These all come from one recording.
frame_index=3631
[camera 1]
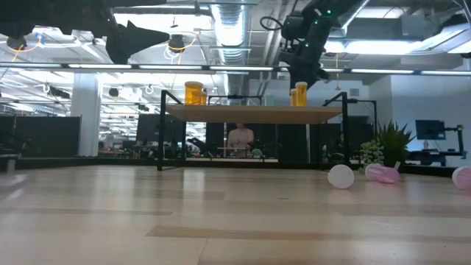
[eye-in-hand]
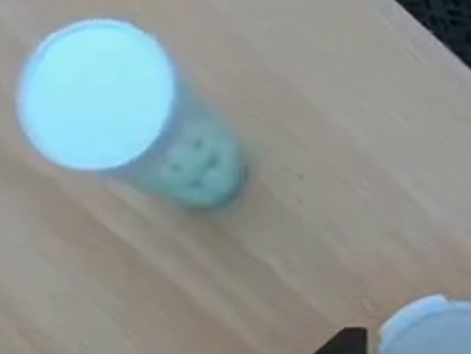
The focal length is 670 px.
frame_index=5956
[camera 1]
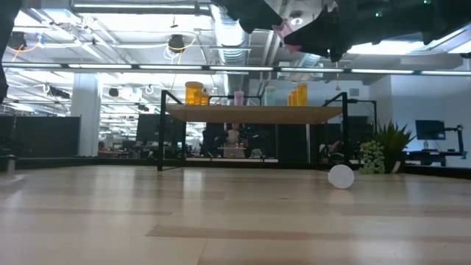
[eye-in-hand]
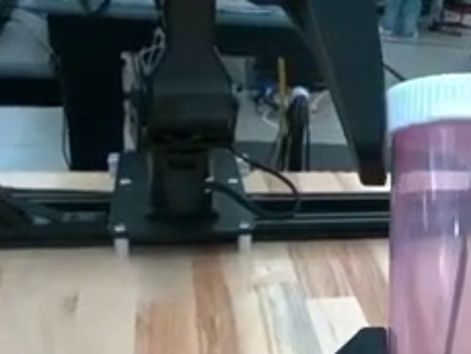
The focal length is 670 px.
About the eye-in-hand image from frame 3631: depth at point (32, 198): 186 mm
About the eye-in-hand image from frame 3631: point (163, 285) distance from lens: 174 mm
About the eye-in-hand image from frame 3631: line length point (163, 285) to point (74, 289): 23 mm
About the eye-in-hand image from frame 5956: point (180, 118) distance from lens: 580 mm
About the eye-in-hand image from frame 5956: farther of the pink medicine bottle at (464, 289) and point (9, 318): point (9, 318)
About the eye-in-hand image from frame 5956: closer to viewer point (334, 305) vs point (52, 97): point (334, 305)
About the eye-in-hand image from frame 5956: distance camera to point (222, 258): 610 mm
